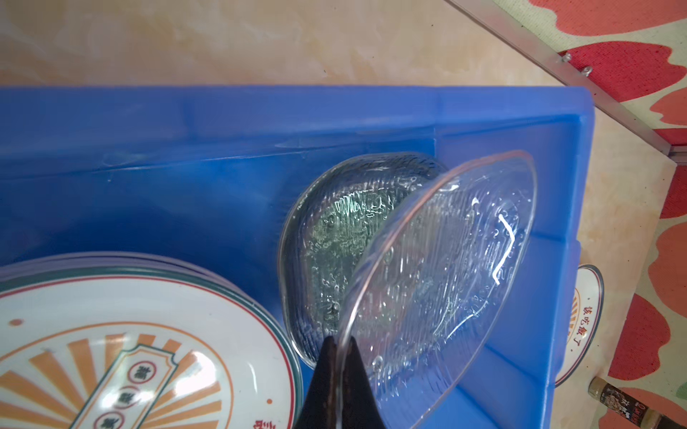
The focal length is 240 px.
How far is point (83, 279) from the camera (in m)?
0.10
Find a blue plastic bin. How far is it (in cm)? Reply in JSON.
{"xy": [170, 172], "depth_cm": 13.1}
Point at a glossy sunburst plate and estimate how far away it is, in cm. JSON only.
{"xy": [588, 300], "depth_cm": 37.2}
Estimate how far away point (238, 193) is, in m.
0.15
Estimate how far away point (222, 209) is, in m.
0.14
